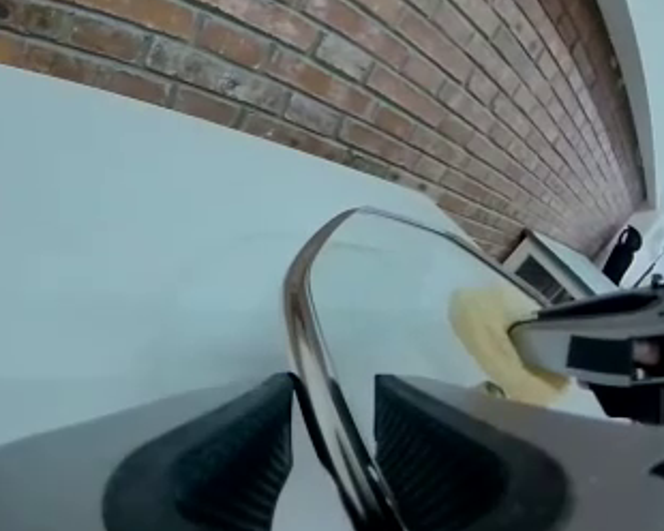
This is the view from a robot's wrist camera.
1. Which of the point at (615, 193) and the point at (116, 326) is at the greater distance from the camera?
I think the point at (615, 193).
2. Between the point at (31, 225) and the point at (116, 22), which is at greater depth?
Looks like the point at (116, 22).
3. Does the gap between the lens and the point at (446, 43) exceed 80 cm?
No
4. Which is nearer to the camera, would you say: the point at (185, 33) or the point at (508, 230)?
The point at (185, 33) is closest.
5. What's the spatial distance between the point at (116, 326) and the point at (116, 22)?
~45.6 cm
